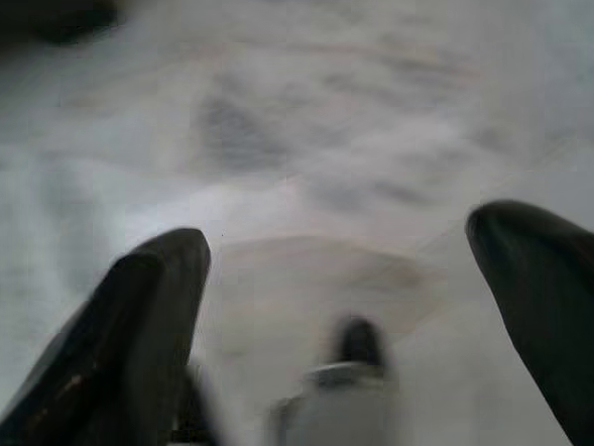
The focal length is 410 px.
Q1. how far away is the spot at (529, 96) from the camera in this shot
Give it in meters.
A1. Approximately 0.715 meters.

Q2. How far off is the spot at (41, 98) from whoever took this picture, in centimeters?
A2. Estimated at 78.7 centimeters.

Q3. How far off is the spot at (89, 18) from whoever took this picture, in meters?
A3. The camera is 0.722 meters from the spot at (89, 18).

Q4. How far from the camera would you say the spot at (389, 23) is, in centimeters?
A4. Around 71.8 centimeters.

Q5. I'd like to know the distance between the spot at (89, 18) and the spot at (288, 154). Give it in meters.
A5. Estimated: 0.454 meters.

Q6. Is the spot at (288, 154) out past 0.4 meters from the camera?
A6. yep

